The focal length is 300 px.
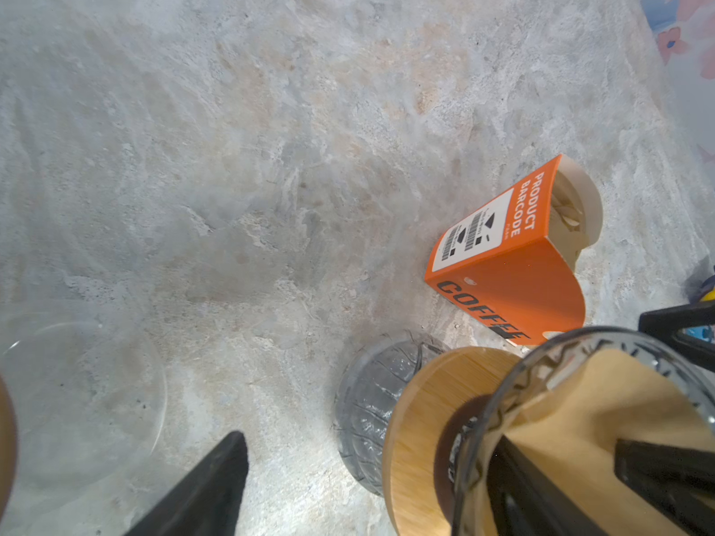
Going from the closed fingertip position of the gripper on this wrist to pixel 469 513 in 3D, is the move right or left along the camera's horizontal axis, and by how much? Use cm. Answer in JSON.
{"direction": "right", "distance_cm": 2.7}

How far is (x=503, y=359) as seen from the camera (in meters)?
0.145

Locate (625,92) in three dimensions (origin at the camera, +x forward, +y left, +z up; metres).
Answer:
(0.362, -0.332, 0.203)

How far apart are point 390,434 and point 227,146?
0.218 metres

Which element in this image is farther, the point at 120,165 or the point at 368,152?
the point at 368,152

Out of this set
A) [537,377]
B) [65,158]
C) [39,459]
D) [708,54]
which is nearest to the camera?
[537,377]

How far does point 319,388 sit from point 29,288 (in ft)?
0.629

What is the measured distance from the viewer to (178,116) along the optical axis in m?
0.228

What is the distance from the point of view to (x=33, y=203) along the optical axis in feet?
0.654

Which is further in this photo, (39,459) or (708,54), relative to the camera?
(708,54)

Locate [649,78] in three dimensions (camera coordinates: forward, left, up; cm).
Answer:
(37.7, -37.7, 22.9)

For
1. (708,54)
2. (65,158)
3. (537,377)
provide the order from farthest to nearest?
(708,54)
(65,158)
(537,377)

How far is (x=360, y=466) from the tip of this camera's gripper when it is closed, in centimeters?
11.5

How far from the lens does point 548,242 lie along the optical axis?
14.9 cm

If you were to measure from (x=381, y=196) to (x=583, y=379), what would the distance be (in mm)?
198

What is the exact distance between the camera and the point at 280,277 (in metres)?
0.231

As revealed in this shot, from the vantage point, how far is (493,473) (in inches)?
3.27

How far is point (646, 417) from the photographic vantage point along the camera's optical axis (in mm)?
97

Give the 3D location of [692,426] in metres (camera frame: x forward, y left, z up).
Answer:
(0.093, -0.110, -0.049)

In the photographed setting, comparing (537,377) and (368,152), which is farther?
(368,152)

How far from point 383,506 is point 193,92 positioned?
1.074 feet

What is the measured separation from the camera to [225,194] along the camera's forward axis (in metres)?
0.229

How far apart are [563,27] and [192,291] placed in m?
0.472

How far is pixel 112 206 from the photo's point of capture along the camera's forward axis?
8.26 inches

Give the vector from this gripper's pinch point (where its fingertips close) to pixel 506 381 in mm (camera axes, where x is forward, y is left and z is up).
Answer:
(-7, -41, 22)

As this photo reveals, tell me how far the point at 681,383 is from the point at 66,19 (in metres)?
0.384

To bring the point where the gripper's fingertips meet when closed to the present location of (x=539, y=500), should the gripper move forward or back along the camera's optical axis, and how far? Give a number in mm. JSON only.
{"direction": "back", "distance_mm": 30}
